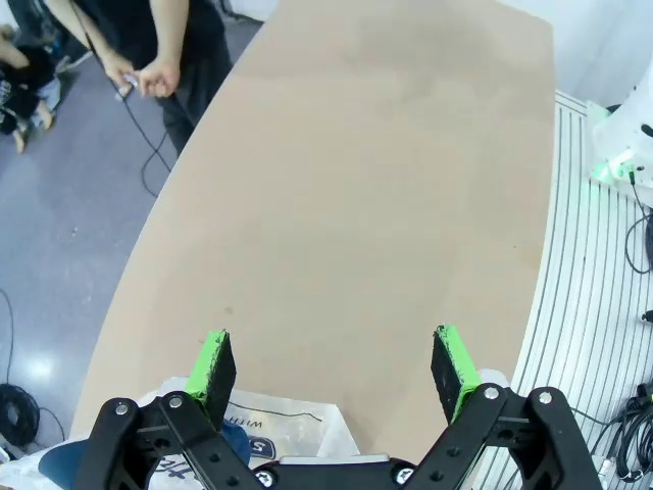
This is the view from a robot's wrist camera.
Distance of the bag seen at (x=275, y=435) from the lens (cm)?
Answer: About 44.6 cm from the camera.
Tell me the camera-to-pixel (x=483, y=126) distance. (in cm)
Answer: Maybe 55.4 cm.
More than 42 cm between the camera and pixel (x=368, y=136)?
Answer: Yes.
